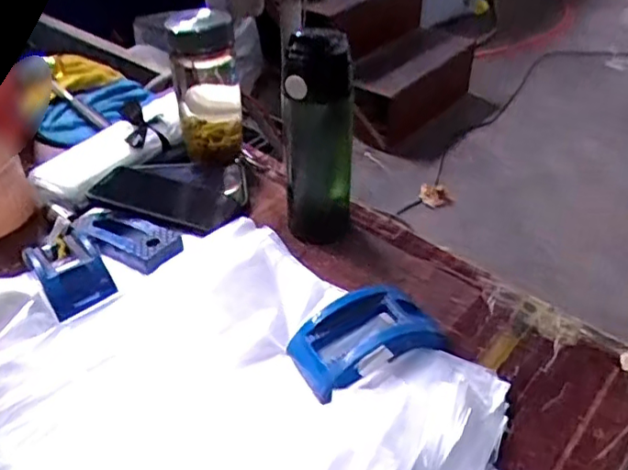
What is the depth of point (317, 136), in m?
0.59
